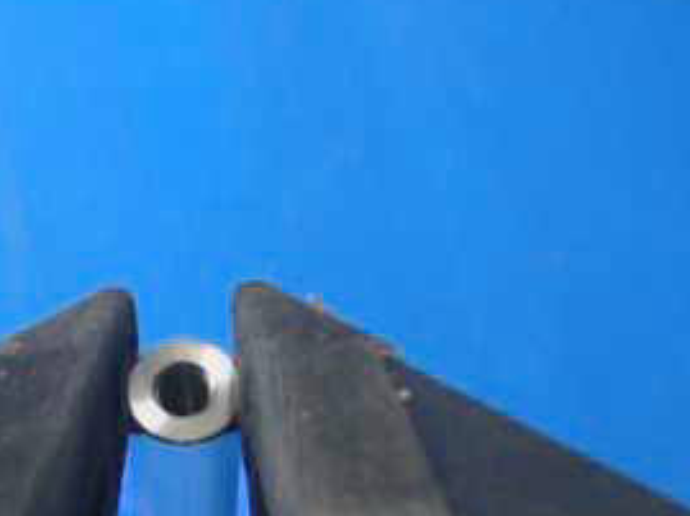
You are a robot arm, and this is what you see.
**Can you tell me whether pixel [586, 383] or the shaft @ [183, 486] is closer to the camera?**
The shaft @ [183, 486]

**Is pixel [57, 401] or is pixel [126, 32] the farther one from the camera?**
Pixel [126, 32]

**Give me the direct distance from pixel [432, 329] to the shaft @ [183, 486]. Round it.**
14 cm

